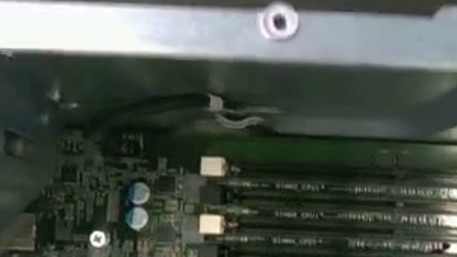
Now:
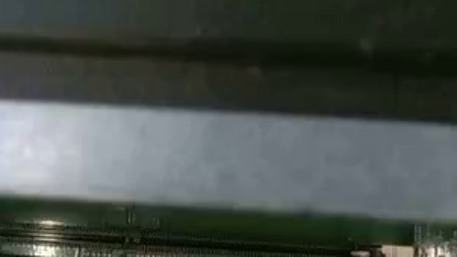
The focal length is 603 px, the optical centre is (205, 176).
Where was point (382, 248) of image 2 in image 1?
out of view
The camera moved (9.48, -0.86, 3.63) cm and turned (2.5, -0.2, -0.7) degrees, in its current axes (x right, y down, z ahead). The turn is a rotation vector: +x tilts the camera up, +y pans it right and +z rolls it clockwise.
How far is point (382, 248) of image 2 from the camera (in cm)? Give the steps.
Same point in image 1: out of view, so can't triangulate
Depth by eye ~ 17.5 cm
